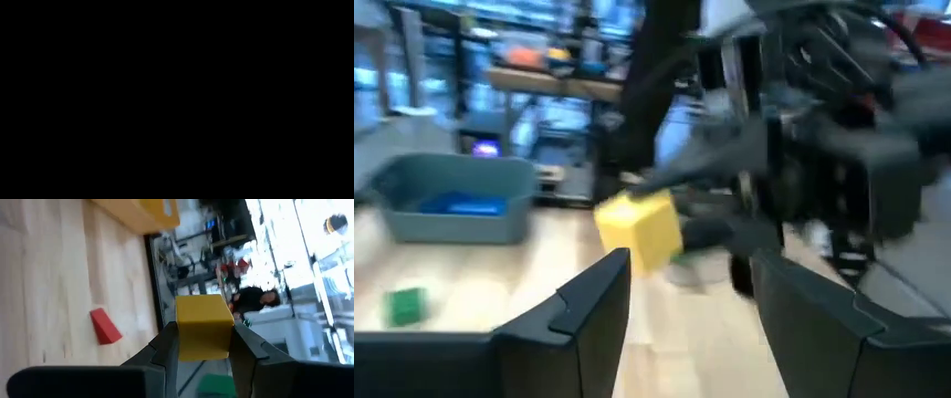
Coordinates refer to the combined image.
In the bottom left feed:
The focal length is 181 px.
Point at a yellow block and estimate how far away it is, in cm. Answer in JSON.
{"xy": [204, 327], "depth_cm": 9.8}
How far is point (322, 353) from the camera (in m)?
3.649
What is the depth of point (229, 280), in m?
3.501
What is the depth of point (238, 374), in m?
0.075
